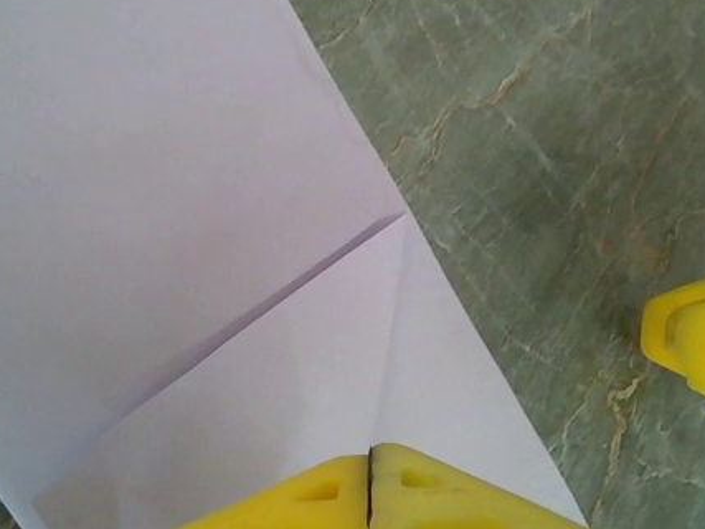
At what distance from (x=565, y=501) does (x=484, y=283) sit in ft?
0.193

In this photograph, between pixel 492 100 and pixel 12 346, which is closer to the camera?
pixel 12 346

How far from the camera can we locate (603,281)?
0.183m

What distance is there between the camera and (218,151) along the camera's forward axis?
134 mm

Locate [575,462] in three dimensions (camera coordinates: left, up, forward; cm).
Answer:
(-5.8, -5.1, 16.8)

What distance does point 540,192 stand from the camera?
0.579 feet

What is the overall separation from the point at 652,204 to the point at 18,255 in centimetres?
17.5

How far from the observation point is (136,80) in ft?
0.421

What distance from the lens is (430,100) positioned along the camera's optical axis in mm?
163

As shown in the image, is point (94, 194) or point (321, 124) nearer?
point (94, 194)

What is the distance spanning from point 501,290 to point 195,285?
0.078 m

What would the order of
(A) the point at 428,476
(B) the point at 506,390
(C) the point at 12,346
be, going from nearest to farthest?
(A) the point at 428,476
(C) the point at 12,346
(B) the point at 506,390

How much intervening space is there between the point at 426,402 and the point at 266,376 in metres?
0.039

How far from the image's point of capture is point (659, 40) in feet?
0.705

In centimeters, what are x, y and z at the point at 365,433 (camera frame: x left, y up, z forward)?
(-0.3, -3.6, 14.1)

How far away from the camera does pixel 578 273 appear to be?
17.9 centimetres

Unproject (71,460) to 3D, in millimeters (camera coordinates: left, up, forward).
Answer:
(48, -34, 114)

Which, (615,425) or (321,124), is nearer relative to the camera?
(321,124)

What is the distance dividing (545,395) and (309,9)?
0.368 ft

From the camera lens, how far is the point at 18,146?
0.117 metres

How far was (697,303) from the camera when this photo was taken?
13.4 cm

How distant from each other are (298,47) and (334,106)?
0.016 m

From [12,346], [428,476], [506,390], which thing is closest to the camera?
[428,476]
